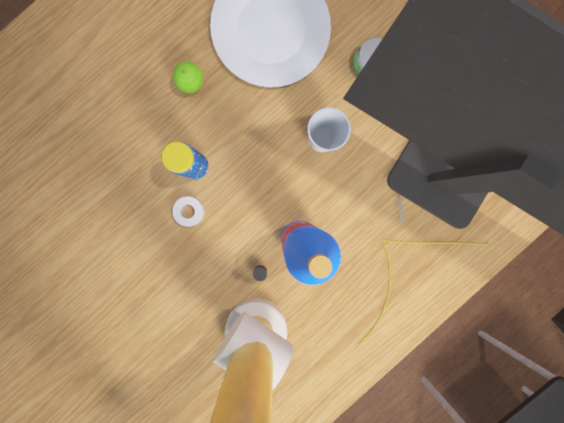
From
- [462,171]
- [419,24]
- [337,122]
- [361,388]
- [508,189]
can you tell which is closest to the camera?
[419,24]

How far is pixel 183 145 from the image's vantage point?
0.570 meters

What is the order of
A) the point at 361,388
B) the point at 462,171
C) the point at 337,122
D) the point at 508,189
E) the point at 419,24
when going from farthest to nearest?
the point at 361,388
the point at 337,122
the point at 462,171
the point at 508,189
the point at 419,24

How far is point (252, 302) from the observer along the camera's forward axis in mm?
690

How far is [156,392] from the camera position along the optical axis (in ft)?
2.365

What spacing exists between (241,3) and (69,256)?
0.687 m

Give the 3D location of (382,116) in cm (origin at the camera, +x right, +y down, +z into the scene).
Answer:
(19.1, -18.1, 59.8)

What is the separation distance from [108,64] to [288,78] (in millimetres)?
402

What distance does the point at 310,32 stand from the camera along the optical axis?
70.2 cm

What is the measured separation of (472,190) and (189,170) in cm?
55.0

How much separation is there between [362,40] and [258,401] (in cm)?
74.1

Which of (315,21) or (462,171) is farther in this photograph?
(315,21)

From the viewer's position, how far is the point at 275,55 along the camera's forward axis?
70.5 cm

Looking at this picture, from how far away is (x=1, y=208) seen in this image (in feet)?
2.295

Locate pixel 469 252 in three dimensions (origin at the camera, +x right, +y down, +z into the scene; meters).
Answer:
(0.439, 0.096, 0.735)

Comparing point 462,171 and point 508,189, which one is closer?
point 508,189

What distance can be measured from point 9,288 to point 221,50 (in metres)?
0.714

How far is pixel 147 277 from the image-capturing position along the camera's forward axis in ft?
2.340

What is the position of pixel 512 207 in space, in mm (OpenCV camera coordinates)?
(541, -9, 735)

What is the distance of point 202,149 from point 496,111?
0.550 metres

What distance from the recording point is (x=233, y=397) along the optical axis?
41.4cm

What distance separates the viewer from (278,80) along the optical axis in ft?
2.287
